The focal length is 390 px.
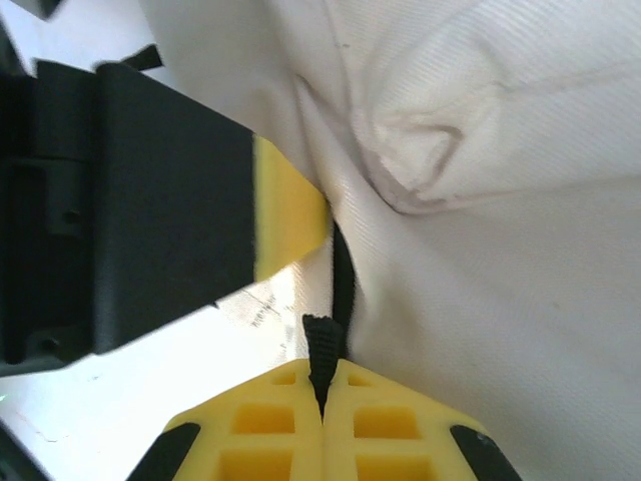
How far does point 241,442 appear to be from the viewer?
6.0 centimetres

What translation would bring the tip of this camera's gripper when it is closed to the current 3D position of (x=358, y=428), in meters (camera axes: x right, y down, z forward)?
(0.006, 0.001, -0.022)

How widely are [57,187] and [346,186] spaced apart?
0.298 feet

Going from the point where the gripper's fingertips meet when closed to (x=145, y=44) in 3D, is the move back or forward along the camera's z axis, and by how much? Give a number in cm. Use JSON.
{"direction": "forward", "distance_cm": 10.8}

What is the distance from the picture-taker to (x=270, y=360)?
0.190 metres

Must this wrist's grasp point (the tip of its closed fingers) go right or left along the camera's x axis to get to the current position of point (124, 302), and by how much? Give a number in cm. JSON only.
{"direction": "left", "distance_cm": 4.0}

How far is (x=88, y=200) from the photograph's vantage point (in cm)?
8.0

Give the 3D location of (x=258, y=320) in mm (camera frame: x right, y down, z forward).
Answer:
(-29, 38, 188)

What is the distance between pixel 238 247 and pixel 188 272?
1.3 centimetres

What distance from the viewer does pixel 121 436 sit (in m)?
0.239

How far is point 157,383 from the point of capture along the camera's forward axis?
0.222 meters

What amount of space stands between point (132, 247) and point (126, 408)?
200 millimetres

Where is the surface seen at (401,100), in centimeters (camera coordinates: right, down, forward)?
(2.9, -4.9, 13.8)

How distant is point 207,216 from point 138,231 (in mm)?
15

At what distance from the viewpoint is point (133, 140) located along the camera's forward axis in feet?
0.263

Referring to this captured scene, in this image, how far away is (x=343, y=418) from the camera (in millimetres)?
67

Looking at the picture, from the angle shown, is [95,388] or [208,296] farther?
[95,388]

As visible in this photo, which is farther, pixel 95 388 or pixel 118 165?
pixel 95 388

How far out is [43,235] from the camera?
7.8 centimetres

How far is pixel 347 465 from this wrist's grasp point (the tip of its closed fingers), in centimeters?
3.9

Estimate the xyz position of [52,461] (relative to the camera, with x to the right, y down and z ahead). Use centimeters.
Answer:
(-18.4, 15.3, 27.0)

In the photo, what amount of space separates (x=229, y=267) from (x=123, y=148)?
0.033 metres

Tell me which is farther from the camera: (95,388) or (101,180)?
(95,388)

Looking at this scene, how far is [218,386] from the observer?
0.205 m
